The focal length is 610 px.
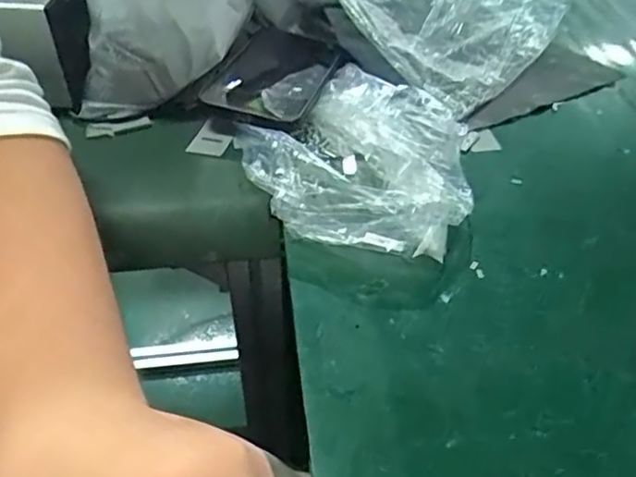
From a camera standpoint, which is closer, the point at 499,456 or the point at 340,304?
the point at 499,456

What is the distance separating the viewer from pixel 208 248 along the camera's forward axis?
0.367m

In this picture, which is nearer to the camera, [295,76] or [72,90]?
[72,90]

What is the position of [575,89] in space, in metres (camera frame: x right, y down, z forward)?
(0.204, -0.118, 0.483)

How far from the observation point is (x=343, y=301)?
337 millimetres

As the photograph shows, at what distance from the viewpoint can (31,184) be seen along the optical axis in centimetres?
28.1

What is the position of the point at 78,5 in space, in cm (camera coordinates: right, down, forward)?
(-17.0, -16.6, 43.4)

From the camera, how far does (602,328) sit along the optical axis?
0.324m

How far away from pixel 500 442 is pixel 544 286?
0.344ft

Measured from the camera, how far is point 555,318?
0.329 m

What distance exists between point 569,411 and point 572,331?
48 millimetres

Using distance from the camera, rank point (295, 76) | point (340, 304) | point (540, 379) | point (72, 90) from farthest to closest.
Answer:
point (295, 76) > point (72, 90) > point (340, 304) > point (540, 379)

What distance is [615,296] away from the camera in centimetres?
34.2

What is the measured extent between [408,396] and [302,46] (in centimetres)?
34.7

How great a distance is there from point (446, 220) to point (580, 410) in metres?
0.125

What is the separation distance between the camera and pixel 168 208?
1.282 ft

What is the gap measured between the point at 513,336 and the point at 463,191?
0.096 m

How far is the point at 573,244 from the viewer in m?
0.366

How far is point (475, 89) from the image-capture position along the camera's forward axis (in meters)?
0.475

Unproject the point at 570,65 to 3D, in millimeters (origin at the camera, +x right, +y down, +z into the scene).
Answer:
(209, -143, 504)

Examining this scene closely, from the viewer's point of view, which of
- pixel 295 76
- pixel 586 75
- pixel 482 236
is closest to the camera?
pixel 482 236

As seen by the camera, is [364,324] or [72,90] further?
[72,90]

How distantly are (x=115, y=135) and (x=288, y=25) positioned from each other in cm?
19.6
